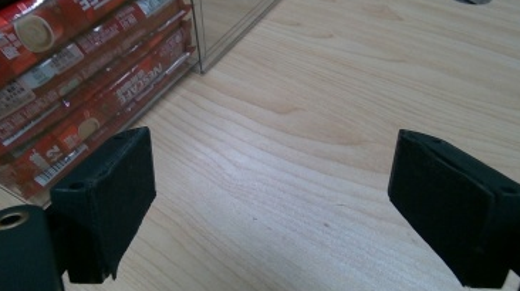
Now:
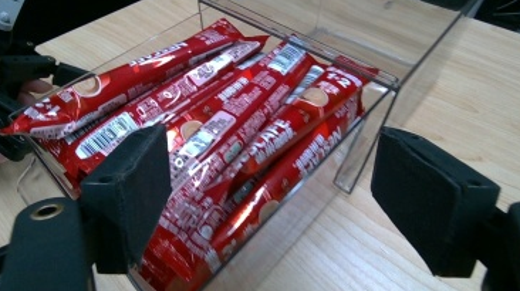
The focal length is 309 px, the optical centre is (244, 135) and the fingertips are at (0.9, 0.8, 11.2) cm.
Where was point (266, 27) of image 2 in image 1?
out of view
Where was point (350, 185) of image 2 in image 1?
[201, 65]
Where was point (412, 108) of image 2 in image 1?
[273, 3]
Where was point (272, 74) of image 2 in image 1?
out of view
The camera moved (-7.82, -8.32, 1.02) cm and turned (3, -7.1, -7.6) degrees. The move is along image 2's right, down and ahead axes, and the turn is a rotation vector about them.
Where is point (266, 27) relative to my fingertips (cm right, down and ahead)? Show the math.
Same point in image 1: out of view, so can't triangulate
Depth ≈ 20.4 cm
Right of the camera = (x − centre x) × depth / focal length = (266 − 244) × 20.4 / 309 = 1.5 cm
Down from the camera = (y − centre y) × depth / focal length = (27 − 135) × 20.4 / 309 = -7.1 cm
From the fingertips = (right, down, depth) − fingertips = (1.5, -7.1, 20.4) − (0.9, 0.8, 11.2) = (0.6, -7.9, 9.2) cm
Between the fingers? no
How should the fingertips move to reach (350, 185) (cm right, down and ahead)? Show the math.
Same point in image 1: (201, 65)
Lens distortion: small
Corrected for the turn = (201, 65) rotated by (-3, 7.1, 7.6) degrees = (248, 80)
Parallax in y = 80 − 185 = -105 px
Pixels from centre = 80 − 135 = -55 px
Depth = (focal length × move down − pixels from centre × move ahead) / parallax = (309 × (-8.32) − (-55) × 1.02) / (-105) = (-2570.88 − (-56.1)) / (-105) = -2514.78 / (-105) = 24.0 cm
Right of the camera = (x − centre x) × depth / focal length = (350 − 244) × 24.0 / 309 = 8.2 cm
Down from the camera = (y − centre y) × depth / focal length = (185 − 135) × 24.0 / 309 = 3.9 cm
From the fingertips = (right, down, depth) − fingertips = (8.2, 3.9, 24.0) − (0.9, 0.8, 11.2) = (7.3, 3.1, 12.8) cm
Between the fingers? no
